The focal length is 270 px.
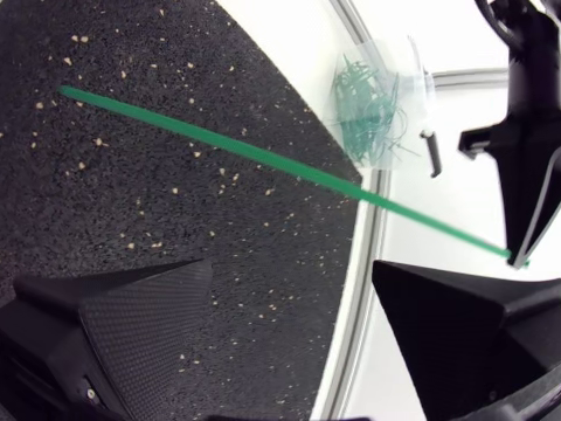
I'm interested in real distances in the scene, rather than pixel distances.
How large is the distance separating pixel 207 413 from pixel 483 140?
371 mm

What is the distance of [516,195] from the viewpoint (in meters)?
0.113

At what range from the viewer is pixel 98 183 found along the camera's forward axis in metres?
0.157

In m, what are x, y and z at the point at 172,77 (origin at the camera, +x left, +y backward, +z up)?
(0.096, -0.198, 0.114)

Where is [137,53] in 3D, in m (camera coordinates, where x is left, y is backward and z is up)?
(0.121, -0.168, 0.127)

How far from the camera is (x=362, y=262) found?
0.543 m

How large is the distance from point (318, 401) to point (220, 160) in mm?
485

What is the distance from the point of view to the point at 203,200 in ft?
0.766

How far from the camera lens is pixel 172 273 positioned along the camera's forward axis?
0.220ft

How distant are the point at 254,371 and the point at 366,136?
0.383 meters

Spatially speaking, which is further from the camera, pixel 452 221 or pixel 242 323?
pixel 452 221

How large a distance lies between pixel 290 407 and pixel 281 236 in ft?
0.918

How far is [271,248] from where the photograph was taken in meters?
0.306

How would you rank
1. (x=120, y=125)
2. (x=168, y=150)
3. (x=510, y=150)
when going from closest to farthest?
(x=510, y=150)
(x=120, y=125)
(x=168, y=150)

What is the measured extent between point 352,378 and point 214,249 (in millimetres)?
438

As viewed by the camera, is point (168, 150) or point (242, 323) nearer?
point (168, 150)

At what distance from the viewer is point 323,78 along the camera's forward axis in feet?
1.403

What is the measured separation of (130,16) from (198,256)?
223mm

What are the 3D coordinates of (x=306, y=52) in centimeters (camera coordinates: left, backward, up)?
(-4.1, -38.6, 26.4)

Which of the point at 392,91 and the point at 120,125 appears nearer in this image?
the point at 120,125

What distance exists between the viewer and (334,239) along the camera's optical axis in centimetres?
42.8

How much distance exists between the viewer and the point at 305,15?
0.387m

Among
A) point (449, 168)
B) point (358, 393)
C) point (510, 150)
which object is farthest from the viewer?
point (449, 168)
